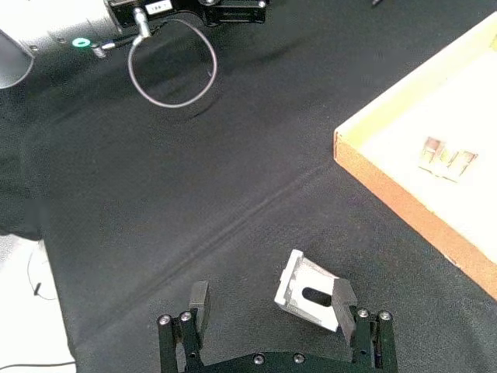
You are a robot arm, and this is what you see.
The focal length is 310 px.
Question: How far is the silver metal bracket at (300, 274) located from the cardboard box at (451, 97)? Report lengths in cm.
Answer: approx. 21.8 centimeters

